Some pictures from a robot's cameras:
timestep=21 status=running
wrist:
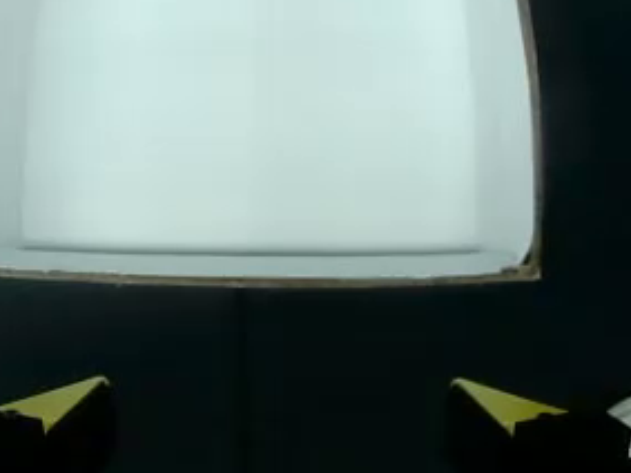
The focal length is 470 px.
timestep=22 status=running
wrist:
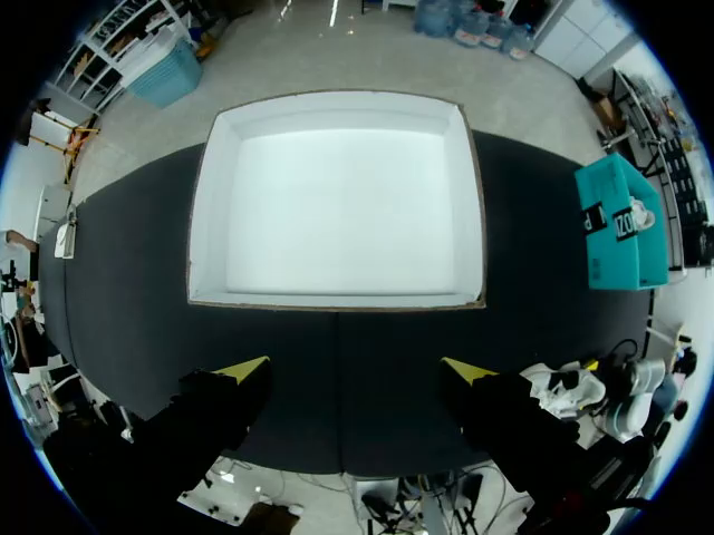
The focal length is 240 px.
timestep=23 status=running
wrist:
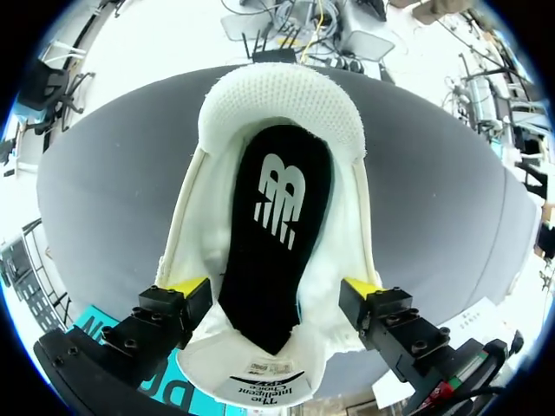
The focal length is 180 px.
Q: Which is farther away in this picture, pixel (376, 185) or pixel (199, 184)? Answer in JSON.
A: {"answer": "pixel (376, 185)"}
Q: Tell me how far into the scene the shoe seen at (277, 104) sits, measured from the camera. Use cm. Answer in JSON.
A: {"answer_cm": 6.5}
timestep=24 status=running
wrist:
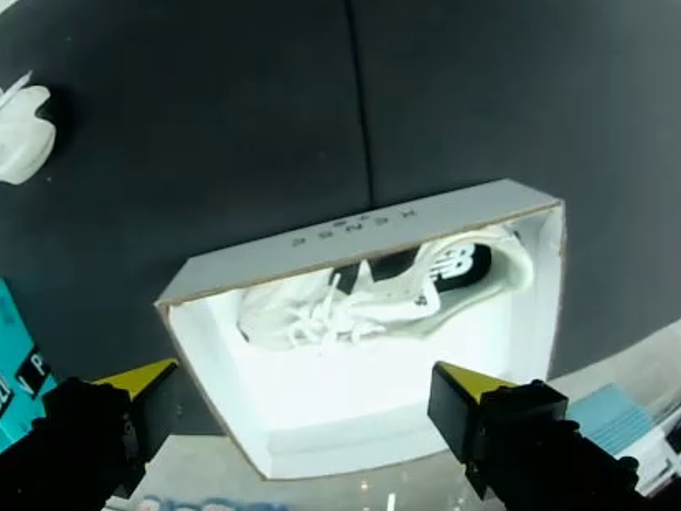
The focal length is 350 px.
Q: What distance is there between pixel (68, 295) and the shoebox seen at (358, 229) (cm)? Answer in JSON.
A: {"answer_cm": 40.0}
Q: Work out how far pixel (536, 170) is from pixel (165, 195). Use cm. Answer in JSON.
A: {"answer_cm": 42.3}
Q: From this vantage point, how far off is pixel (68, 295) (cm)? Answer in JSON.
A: {"answer_cm": 37.0}
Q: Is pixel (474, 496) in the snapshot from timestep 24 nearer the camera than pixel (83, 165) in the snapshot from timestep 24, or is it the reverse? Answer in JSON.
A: {"answer": "pixel (83, 165) in the snapshot from timestep 24"}
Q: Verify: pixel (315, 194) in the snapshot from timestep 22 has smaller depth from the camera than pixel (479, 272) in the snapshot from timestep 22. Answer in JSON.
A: {"answer": false}
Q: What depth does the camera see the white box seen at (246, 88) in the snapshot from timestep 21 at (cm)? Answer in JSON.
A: {"answer_cm": 34.1}
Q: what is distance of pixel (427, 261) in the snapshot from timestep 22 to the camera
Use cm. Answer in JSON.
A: {"answer_cm": 34.8}
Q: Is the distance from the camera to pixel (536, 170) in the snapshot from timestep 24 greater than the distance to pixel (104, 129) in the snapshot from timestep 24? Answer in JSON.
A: {"answer": true}
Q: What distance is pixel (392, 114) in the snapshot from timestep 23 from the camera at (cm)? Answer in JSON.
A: {"answer_cm": 13.4}
